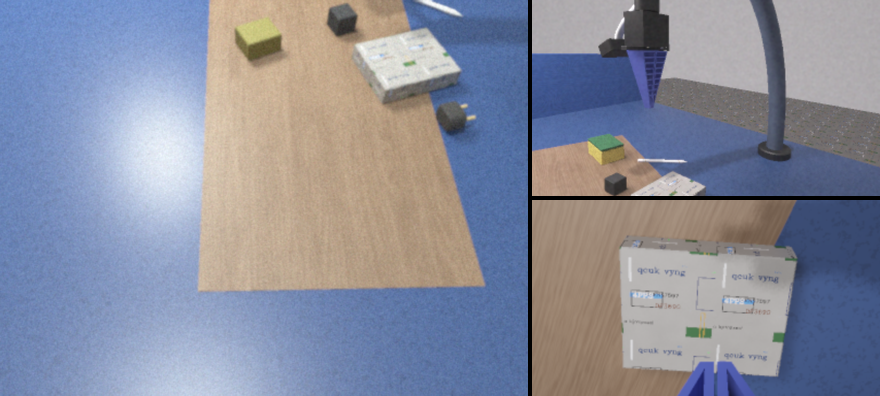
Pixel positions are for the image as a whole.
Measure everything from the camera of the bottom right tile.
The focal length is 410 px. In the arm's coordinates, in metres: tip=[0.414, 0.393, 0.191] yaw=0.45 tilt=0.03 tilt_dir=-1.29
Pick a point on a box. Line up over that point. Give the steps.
Box: at (704, 303)
Going straight down, the gripper lands at: (714, 219)
Gap right in the image ≈ -0.007 m
Gap up in the image ≈ -0.048 m
Image right, in the arm's axes = (cos(yaw), sin(yaw)) = (cos(0.45), sin(0.45)) = (0.900, 0.435)
Image up, in the arm's axes = (-sin(yaw), cos(yaw)) = (-0.435, 0.900)
Move = gap right × image right + gap up × image up = -0.007 × (0.900, 0.435) + (-0.048) × (-0.435, 0.900) = (0.015, -0.046) m
Target = tip + move = (0.414, 0.393) + (0.015, -0.046) = (0.429, 0.347) m
Distance to move = √(0.015² + (-0.046)²) = 0.048 m
Lined up to begin with (within 0.02 m)? 0.048 ≥ 0.02, so no
